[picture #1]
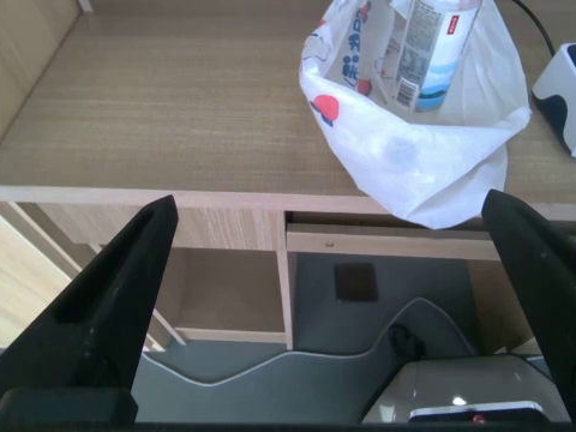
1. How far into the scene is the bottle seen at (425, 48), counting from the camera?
34.0 centimeters
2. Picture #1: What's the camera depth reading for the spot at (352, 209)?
39.2 centimeters
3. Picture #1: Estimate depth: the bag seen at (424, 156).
32.6 centimeters
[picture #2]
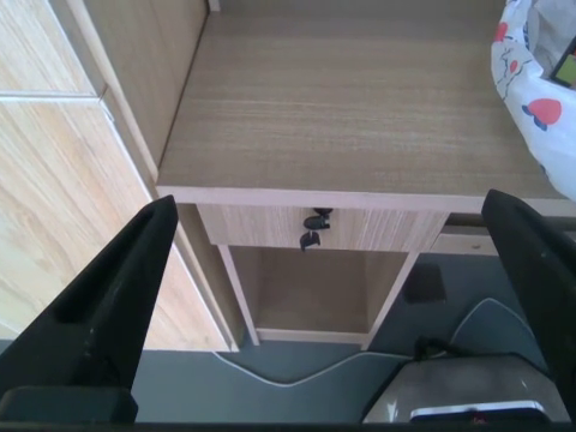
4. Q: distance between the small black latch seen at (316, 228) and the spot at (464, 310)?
75.7 centimeters
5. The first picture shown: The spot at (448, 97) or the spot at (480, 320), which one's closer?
the spot at (448, 97)
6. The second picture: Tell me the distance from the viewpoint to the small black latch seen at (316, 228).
43.4 centimeters
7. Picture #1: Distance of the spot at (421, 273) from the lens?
107.2 centimeters
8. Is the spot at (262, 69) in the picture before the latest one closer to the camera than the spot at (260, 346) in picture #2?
yep
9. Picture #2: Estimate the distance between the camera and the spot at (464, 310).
101.5 centimeters
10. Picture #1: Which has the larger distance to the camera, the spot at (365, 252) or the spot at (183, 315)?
the spot at (183, 315)
